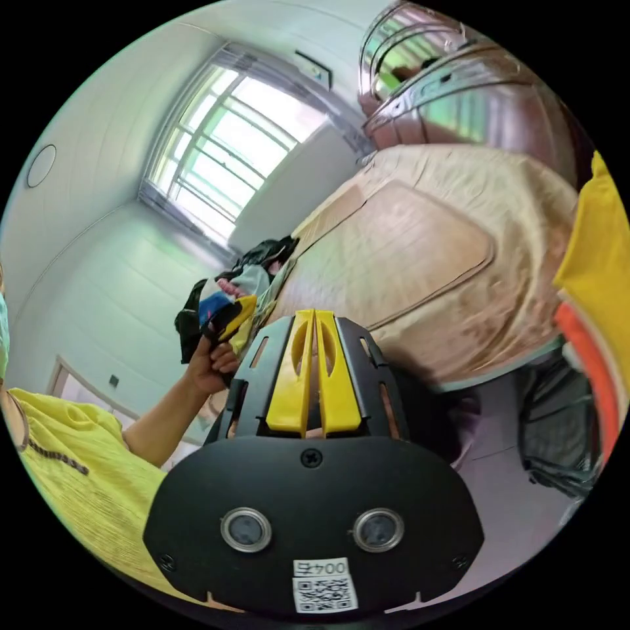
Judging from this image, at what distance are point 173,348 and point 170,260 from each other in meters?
1.474

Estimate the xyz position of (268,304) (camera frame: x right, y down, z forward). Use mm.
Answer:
(-263, -79, 991)

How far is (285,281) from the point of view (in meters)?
1.102

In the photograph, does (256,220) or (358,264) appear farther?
(256,220)

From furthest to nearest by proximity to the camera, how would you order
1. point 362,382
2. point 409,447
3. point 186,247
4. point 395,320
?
1. point 186,247
2. point 395,320
3. point 362,382
4. point 409,447

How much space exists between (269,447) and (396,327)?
0.329m

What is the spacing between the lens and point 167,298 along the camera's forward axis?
216.6cm

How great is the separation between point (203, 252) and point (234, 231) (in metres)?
0.727

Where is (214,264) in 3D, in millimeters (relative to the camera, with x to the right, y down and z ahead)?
(-1862, -1004, 3009)

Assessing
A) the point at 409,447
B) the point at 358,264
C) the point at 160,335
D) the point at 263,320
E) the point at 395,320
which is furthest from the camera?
the point at 160,335

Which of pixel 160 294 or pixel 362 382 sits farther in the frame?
pixel 160 294

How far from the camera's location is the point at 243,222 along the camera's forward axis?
8.731ft

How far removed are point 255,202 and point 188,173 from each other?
1446mm

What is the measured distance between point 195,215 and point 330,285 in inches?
138.83

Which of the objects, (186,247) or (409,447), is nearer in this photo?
(409,447)

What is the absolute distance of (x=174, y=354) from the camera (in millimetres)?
2003

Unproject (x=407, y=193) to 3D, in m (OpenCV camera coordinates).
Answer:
(0.369, -0.501, 0.584)

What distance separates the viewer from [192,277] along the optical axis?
2.601 metres

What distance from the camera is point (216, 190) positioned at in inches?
94.22

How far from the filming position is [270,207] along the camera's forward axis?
2.436m

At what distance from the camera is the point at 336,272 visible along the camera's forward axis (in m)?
0.655

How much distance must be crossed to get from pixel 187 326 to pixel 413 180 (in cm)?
158.9

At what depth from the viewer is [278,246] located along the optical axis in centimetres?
143.3
